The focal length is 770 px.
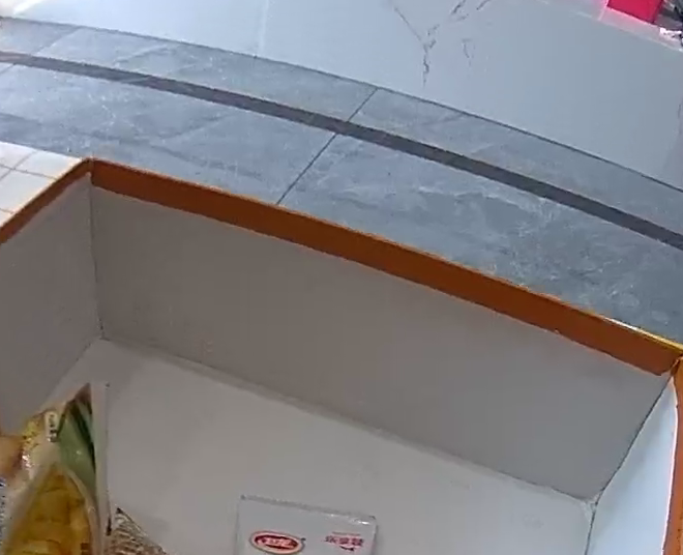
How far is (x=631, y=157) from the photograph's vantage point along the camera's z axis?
1590mm

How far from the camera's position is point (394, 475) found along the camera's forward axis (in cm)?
37.4

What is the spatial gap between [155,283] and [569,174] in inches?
50.78

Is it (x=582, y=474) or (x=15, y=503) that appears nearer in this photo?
(x=15, y=503)

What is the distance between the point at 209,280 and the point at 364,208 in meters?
0.970

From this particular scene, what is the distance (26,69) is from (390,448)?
1581 mm

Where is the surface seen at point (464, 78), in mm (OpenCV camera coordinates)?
(252, -438, 1630)

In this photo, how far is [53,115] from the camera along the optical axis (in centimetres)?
148.9

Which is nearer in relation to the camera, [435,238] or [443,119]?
[435,238]

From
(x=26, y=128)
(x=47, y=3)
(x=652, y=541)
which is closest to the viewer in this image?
(x=652, y=541)

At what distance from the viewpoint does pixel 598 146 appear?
160.6 cm

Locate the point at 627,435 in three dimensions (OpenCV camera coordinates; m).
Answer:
(0.133, 0.071, 0.339)

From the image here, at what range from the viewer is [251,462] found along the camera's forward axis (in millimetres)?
370

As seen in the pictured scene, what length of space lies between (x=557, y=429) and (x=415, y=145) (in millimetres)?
1221

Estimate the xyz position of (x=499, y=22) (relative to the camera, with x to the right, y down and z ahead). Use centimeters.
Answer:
(30.8, -54.2, 153.3)

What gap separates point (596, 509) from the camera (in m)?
0.363

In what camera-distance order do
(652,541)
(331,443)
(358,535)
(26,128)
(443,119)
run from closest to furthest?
(652,541)
(358,535)
(331,443)
(26,128)
(443,119)

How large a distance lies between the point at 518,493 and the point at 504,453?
2.3cm

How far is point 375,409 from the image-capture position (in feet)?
1.270

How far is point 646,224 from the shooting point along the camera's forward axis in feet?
4.723

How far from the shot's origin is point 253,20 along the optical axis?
5.595 ft

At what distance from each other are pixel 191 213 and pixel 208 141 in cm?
113.6

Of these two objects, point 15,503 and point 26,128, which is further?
point 26,128
